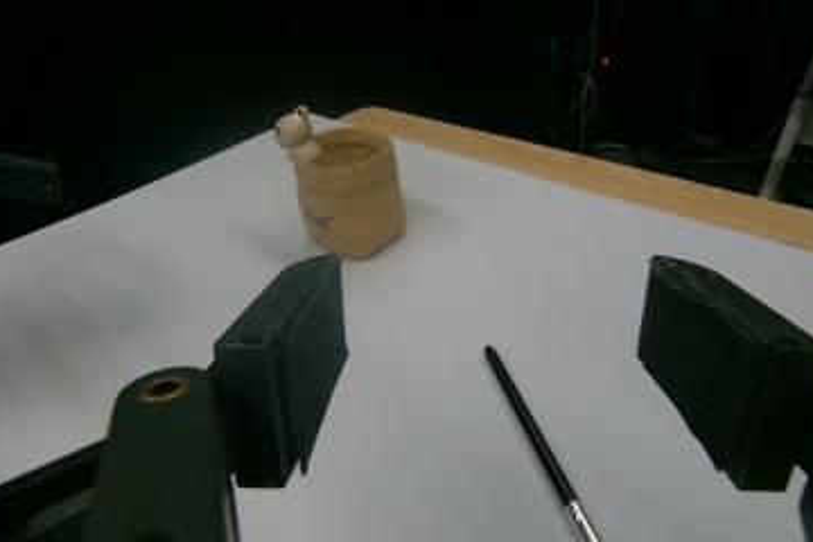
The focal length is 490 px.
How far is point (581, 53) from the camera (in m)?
1.710
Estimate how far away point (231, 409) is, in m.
0.070
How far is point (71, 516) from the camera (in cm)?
6.0
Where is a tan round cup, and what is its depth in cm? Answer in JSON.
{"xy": [351, 190], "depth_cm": 33.4}
